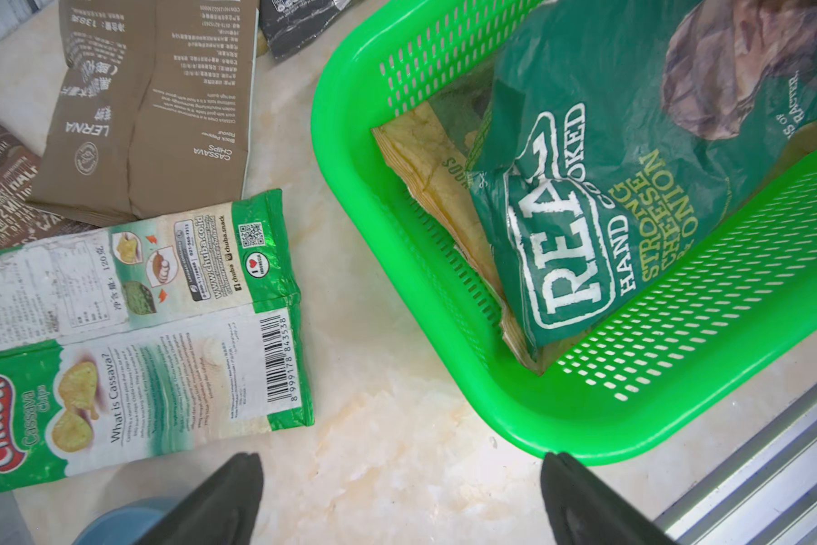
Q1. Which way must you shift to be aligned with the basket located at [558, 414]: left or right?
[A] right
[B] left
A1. [A]

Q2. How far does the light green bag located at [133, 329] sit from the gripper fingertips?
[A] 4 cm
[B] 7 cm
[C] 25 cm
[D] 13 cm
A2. [C]

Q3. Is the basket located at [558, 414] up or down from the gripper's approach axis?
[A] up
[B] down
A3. [B]

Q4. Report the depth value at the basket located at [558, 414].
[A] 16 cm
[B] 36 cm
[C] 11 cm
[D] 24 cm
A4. [A]

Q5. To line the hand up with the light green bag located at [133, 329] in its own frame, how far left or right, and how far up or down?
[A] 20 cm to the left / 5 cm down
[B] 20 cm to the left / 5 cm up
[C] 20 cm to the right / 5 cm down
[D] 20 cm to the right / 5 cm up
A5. [A]

